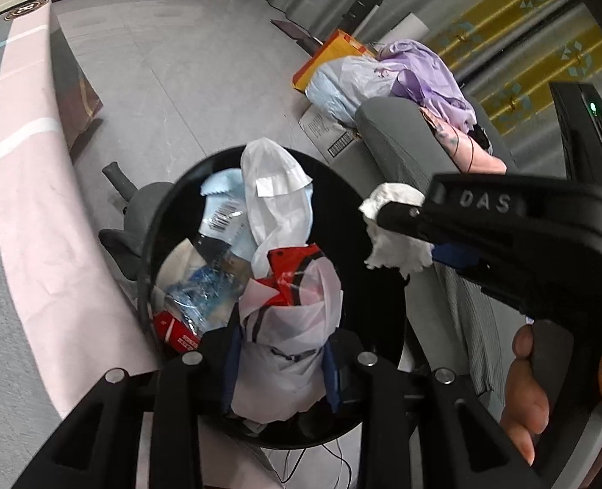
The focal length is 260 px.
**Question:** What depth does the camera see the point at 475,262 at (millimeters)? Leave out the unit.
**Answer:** 133

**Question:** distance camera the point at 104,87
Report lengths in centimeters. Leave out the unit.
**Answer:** 52.4

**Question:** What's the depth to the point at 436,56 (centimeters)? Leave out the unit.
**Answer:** 79.7

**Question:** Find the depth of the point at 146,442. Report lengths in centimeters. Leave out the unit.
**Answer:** 8.5

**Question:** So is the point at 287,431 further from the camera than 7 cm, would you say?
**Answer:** Yes

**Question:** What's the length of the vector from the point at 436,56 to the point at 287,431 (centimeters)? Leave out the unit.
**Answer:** 129.8

